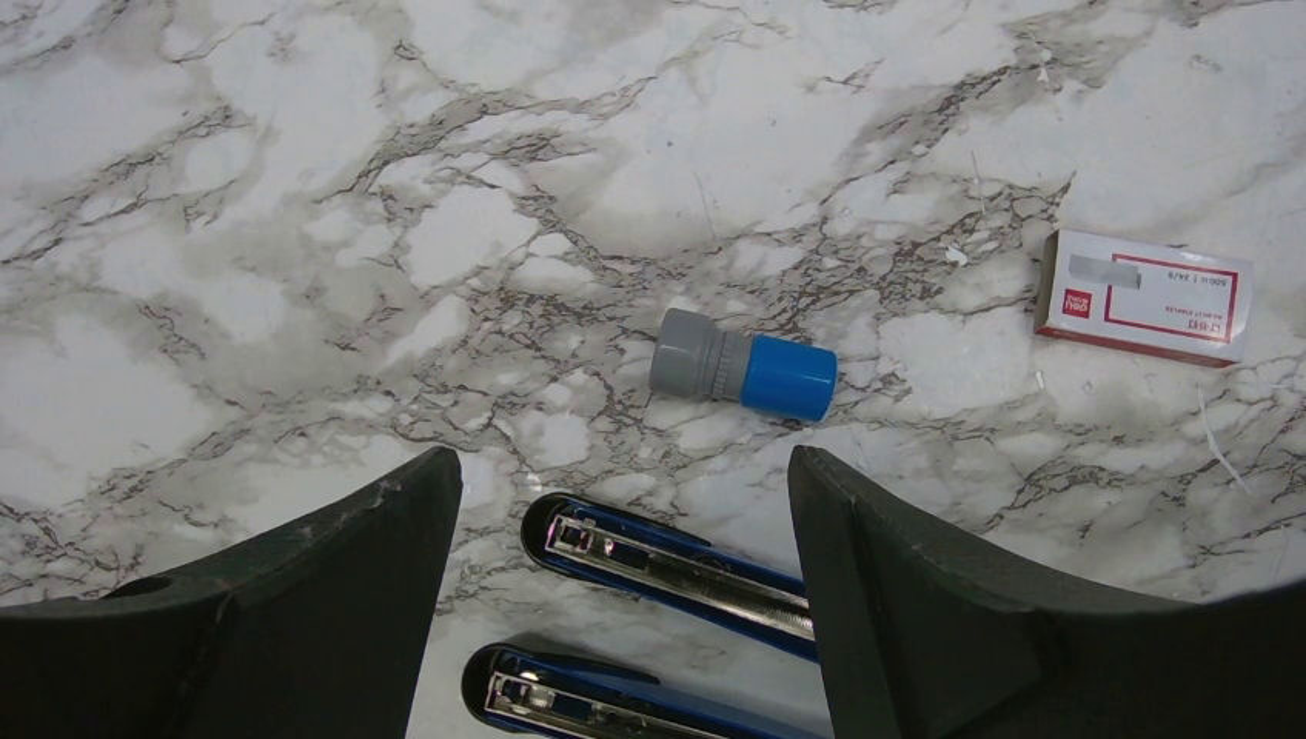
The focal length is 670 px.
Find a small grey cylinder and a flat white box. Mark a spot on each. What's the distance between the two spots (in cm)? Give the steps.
Small grey cylinder: at (743, 367), depth ≈ 23.7 cm
Flat white box: at (1145, 296), depth ≈ 24.3 cm
Offset across the image ≈ 15.1 cm
Depth offset = 24.3 − 23.7 = 0.6 cm
Straight-line distance = √(offset across the image² + depth offset²) = √(15.1² + 0.6²) = 15.1 cm
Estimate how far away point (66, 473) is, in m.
0.284
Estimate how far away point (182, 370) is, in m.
0.286
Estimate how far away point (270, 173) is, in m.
0.298
